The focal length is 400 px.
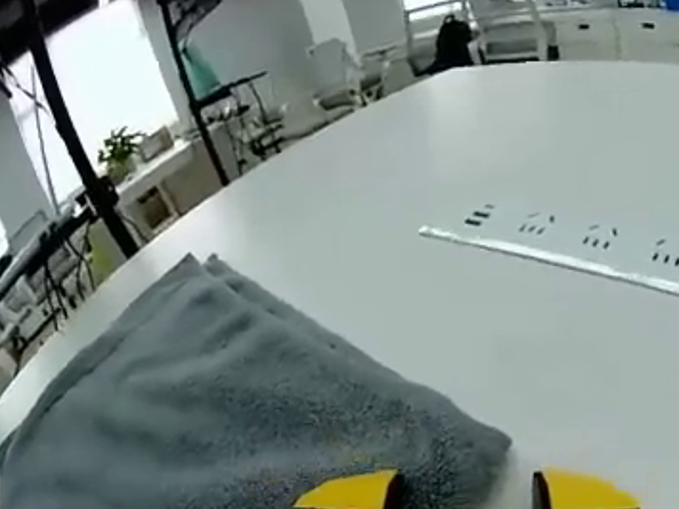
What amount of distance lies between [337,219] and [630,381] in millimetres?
269

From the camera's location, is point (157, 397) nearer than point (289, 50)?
Yes

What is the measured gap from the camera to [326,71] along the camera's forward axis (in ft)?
10.297

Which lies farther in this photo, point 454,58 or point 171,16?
point 454,58

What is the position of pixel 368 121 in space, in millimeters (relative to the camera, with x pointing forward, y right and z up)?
(649, 39, 220)

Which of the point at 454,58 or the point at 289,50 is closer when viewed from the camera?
the point at 454,58

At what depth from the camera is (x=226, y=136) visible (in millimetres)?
2138

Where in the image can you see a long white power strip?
(645,280)

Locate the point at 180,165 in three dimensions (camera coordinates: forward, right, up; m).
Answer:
(1.988, -0.856, 0.465)

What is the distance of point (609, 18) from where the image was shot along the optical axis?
5.408 ft

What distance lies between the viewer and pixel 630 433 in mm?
105

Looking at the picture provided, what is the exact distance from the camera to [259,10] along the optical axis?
4.195 meters

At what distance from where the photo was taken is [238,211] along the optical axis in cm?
50.1

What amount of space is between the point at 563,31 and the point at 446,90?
6.600 ft

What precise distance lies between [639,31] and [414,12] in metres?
1.488

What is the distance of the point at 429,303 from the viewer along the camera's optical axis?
0.212 metres

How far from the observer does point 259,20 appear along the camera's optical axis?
4229 millimetres

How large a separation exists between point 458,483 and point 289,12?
529.2 centimetres

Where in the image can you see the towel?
(224, 441)
